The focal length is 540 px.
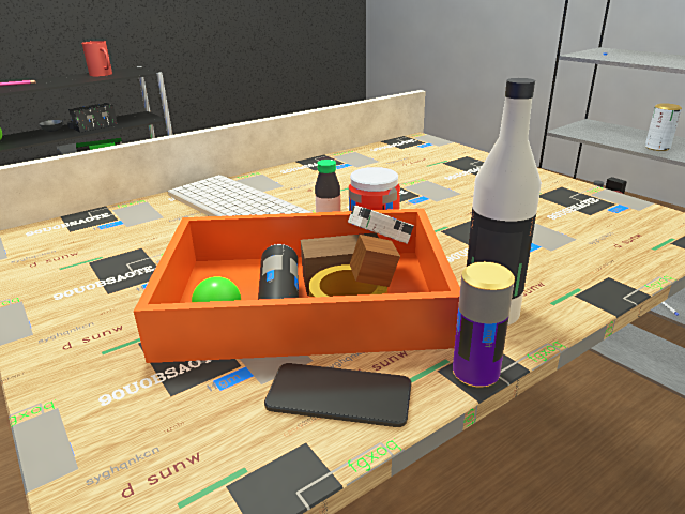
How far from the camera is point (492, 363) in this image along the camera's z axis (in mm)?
578

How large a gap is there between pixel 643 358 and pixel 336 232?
145.9 cm

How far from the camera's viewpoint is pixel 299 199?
3.579 feet

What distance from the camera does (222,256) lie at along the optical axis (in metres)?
0.860

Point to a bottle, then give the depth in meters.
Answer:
(507, 195), 0.610 meters

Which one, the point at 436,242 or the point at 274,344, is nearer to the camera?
the point at 274,344

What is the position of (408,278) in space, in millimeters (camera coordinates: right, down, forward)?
(98, 33, 800)

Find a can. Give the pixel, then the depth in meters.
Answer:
[482, 322], 0.552 meters

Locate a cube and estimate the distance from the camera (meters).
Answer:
(374, 260), 0.668 meters

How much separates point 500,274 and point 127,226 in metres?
0.719

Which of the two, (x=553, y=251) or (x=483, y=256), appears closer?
(x=483, y=256)

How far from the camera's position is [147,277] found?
0.826 m

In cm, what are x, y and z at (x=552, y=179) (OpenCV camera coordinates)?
(45.5, -16.8, 116.2)

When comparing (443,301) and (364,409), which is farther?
(443,301)

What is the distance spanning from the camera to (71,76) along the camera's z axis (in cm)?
194.2

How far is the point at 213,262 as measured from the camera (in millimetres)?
857

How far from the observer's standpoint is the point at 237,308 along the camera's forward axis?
61.6 cm

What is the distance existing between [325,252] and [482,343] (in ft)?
0.892

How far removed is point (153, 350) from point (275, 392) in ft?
0.541

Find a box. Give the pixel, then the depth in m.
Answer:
(380, 224), 0.735 m

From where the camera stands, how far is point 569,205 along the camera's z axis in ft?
3.403
